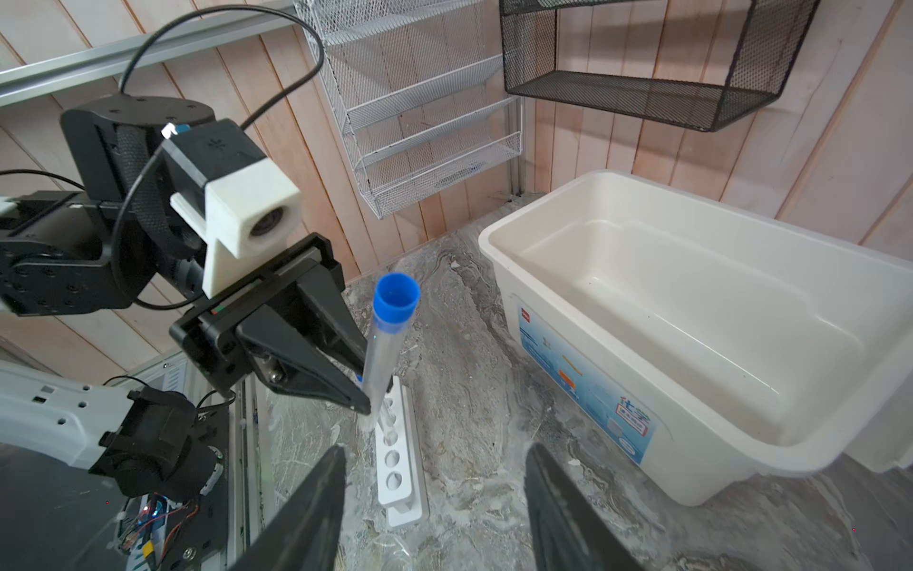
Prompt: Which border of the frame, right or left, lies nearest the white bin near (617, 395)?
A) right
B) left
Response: A

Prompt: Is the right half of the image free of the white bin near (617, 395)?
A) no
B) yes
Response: A

